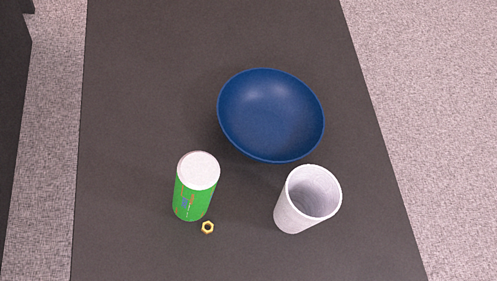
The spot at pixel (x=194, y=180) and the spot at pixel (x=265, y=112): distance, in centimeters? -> 26
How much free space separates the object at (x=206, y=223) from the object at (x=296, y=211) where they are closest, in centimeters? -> 9
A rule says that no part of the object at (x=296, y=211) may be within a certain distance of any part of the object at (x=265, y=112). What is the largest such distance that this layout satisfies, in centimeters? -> 4
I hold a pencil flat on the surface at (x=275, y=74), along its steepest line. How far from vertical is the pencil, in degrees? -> 16
